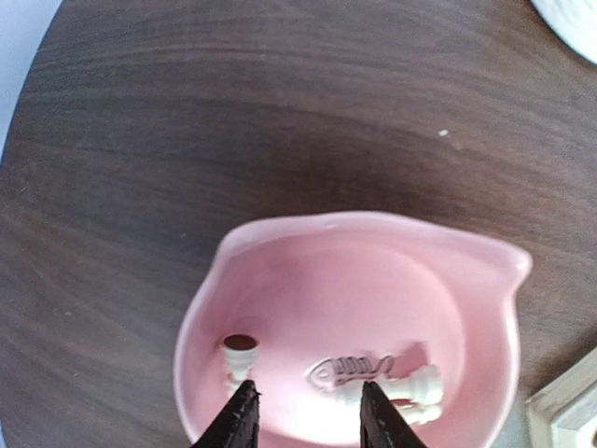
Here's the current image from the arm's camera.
farthest of the pink bowl near (485, 271) and the fish-bone drawing near (347, 369): The fish-bone drawing
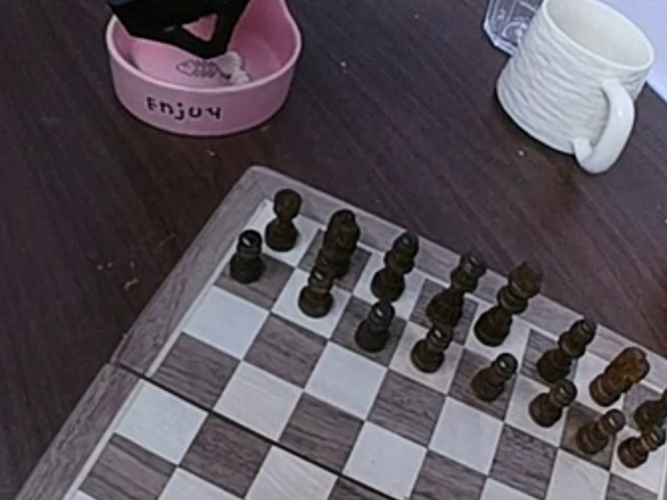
farthest of the surface at (495, 485) and the surface at (654, 2): The surface at (654, 2)
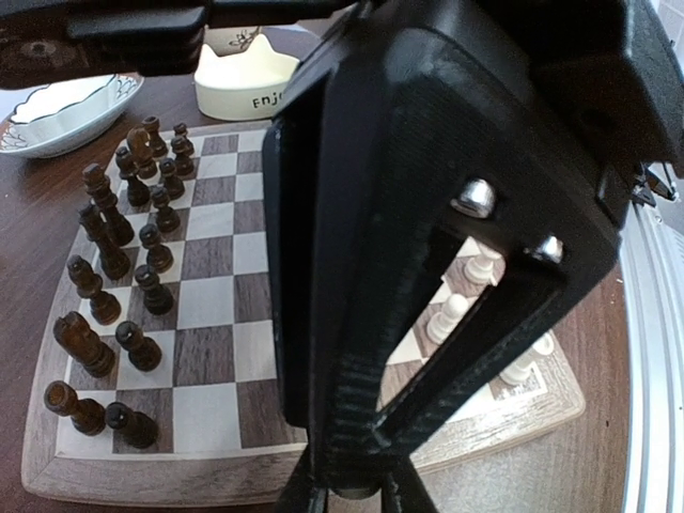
farthest of the surface at (169, 392) and the board near (160, 468): The surface at (169, 392)
